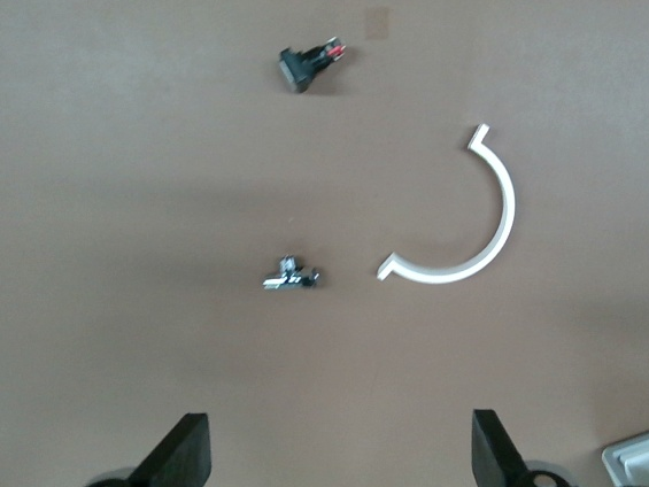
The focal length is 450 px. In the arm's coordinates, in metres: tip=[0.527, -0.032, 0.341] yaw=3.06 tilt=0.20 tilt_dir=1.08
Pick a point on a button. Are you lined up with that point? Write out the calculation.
Button: pixel (306, 66)
Where the gripper would land: (386, 224)
Error right in the image ≈ -0.074 m
Error up in the image ≈ 0.162 m
Image right, in the arm's axes = (cos(yaw), sin(yaw)) = (cos(3.06), sin(3.06)) = (-0.997, 0.082)
Image up, in the arm's axes = (-sin(yaw), cos(yaw)) = (-0.082, -0.997)
Move = error right · image right + error up · image up = -0.074 · (-0.997, 0.082) + 0.162 · (-0.082, -0.997) = (0.060, -0.168) m
Target = tip + move = (0.527, -0.032) + (0.060, -0.168) = (0.587, -0.200) m
Distance to move = √(0.060² + (-0.168)²) = 0.178 m
Lined up (within 0.02 m)? 0.178 ≥ 0.02, so no
